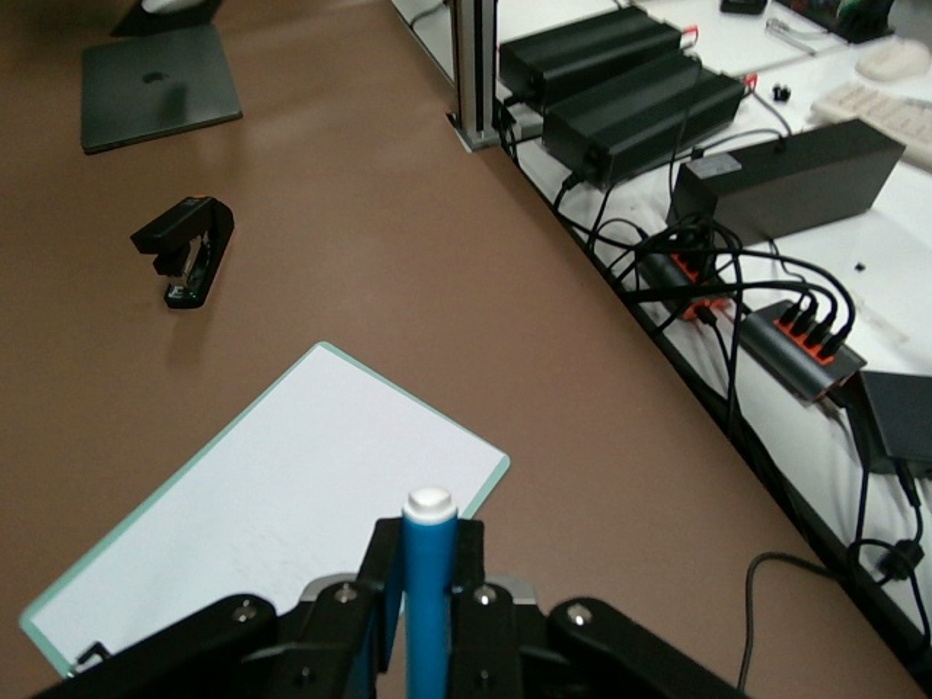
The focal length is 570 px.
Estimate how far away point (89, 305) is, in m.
0.584
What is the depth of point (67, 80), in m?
0.876
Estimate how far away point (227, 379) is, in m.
0.521
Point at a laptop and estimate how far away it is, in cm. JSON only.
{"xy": [156, 86], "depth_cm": 83.7}
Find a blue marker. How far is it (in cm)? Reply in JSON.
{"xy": [428, 513], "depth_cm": 14.8}
